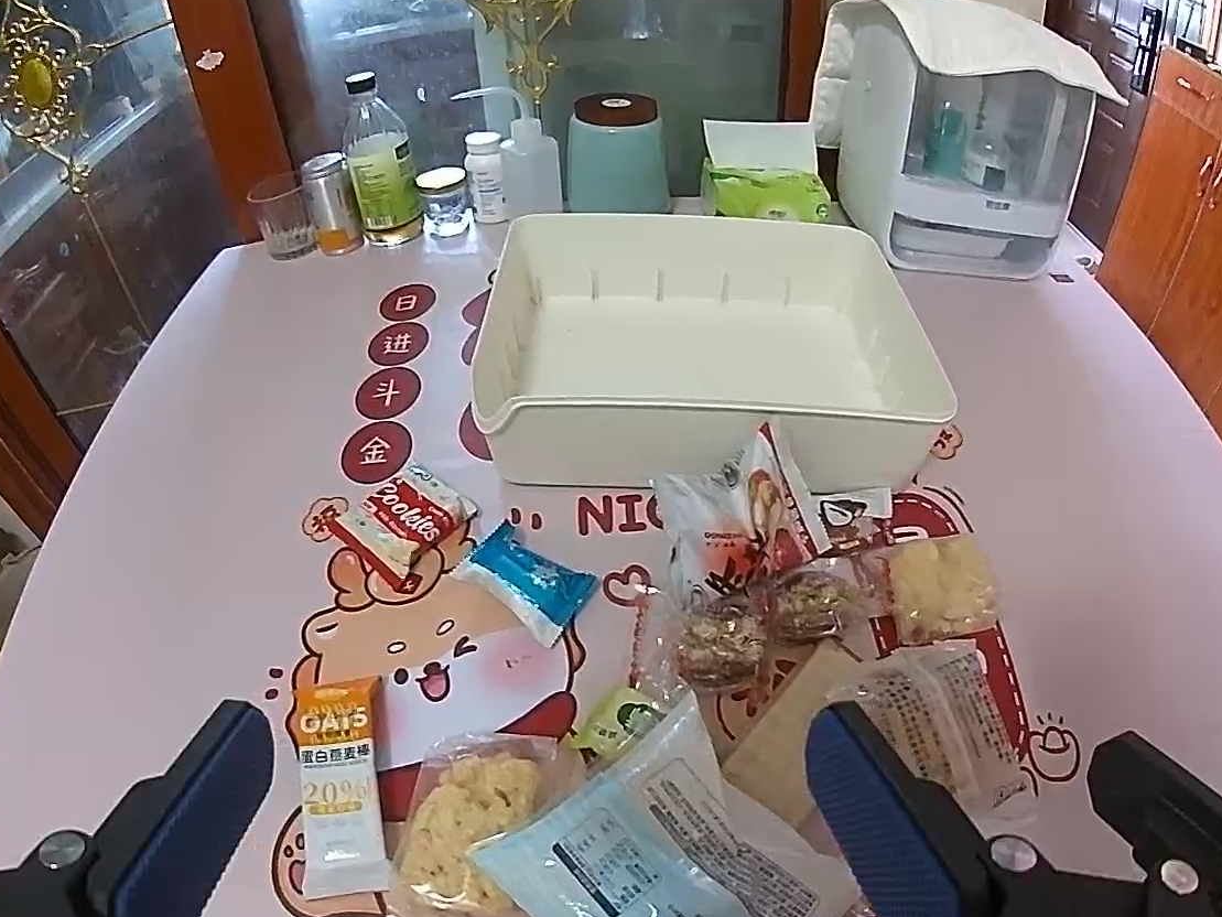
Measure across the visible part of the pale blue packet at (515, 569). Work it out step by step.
Real size ≈ 7.1 cm
Edge pixels: (480, 543), (575, 614)
Size in pixels = √((575 - 480)² + (614 - 543)²) = 119 px
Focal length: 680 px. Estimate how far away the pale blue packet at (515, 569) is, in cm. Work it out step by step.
Depth = focal length × real size / size in pixels = 680 × 7.1 / 119 = 40.6 cm
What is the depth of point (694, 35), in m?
0.59
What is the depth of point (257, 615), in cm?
41.5
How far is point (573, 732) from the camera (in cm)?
35.1
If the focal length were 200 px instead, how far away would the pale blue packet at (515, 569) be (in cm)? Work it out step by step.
Depth = focal length × real size / size in pixels = 200 × 7.1 / 119 = 11.9 cm
